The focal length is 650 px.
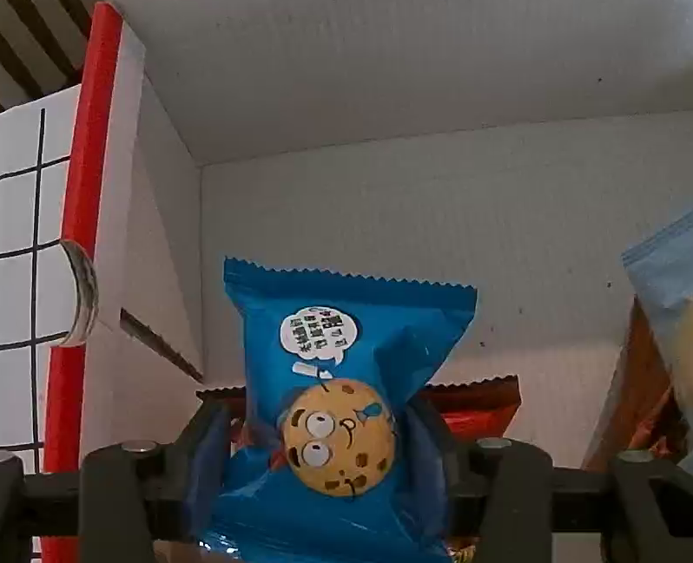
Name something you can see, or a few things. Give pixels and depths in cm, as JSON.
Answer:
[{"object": "dark blue cookie packet", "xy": [338, 418], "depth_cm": 13.3}, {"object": "white box", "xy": [407, 46], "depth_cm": 22.8}]

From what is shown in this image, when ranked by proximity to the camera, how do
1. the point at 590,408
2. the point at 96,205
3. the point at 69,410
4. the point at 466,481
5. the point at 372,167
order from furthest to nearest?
the point at 372,167, the point at 590,408, the point at 96,205, the point at 69,410, the point at 466,481

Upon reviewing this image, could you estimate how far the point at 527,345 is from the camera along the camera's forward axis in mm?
241

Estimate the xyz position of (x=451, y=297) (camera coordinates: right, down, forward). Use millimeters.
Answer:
(26, 4, 158)

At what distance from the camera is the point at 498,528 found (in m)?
0.076

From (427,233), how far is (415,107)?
5.2cm

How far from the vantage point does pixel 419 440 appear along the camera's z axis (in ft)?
0.416

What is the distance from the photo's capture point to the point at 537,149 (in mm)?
271

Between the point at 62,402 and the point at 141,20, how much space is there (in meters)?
0.132

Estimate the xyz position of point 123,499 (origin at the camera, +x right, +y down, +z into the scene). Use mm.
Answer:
(-31, 31, 83)

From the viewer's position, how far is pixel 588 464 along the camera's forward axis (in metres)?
0.221

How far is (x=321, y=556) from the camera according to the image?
0.130m

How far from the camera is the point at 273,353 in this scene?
0.486 ft

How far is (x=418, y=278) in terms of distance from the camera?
0.256 metres

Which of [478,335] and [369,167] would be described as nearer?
[478,335]

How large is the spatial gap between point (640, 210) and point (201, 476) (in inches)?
8.67

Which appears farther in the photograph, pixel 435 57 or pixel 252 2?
pixel 435 57

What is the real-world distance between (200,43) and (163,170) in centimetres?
4.8
